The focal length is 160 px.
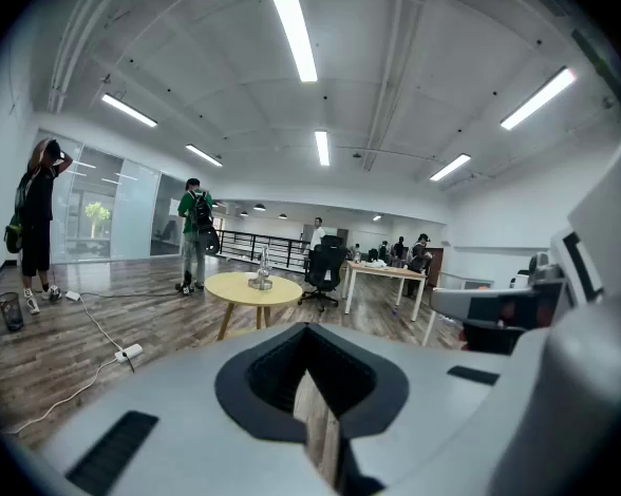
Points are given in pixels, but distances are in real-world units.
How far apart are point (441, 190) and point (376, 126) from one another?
10.899 ft

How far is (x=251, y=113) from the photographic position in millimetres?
2849

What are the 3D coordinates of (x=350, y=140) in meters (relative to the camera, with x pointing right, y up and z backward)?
(1.000, 2.646, -3.438)

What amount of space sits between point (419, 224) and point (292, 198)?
16.366ft

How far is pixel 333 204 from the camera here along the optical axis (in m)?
4.55

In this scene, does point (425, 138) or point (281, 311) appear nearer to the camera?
point (281, 311)

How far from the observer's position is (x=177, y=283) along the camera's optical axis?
2058 millimetres

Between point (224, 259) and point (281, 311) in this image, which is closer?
point (281, 311)

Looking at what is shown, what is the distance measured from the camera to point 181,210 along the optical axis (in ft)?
6.88

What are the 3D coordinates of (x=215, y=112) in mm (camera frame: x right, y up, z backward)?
(-2225, 3227, -2708)

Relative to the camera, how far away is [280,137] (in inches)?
146.72

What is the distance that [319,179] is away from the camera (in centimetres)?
455.7

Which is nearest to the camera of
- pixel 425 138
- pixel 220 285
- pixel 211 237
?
pixel 220 285

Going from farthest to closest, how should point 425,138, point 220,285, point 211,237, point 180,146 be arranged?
point 180,146 → point 425,138 → point 211,237 → point 220,285

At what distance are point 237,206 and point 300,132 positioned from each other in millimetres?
3937

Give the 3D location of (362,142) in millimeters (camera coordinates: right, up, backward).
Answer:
(1313, 2589, -3413)

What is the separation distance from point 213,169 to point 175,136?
6.188ft

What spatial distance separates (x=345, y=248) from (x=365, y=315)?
112.4 cm

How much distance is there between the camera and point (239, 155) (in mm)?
4604

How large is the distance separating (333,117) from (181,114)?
3.48 metres

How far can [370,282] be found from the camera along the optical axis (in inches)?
190.94

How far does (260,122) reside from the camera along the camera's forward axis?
316.8 centimetres

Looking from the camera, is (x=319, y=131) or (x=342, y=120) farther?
(x=342, y=120)
